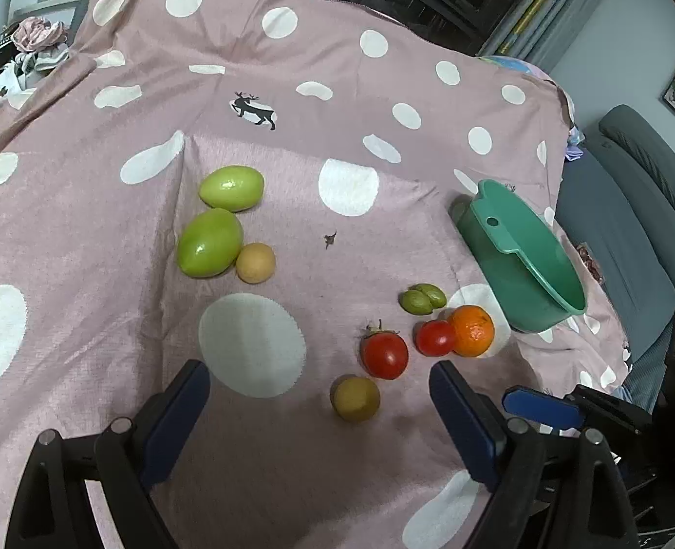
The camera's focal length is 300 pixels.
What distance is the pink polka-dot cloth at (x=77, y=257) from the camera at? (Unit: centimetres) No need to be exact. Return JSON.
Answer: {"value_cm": 14}
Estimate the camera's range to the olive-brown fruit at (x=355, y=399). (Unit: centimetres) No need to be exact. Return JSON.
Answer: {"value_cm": 15}
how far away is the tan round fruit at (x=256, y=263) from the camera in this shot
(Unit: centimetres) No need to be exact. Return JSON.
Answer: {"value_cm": 18}
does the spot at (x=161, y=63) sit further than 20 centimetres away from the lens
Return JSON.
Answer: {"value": true}
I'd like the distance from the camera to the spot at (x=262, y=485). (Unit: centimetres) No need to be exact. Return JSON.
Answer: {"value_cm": 11}
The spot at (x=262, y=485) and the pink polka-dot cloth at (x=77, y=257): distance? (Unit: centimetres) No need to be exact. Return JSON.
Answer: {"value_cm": 18}
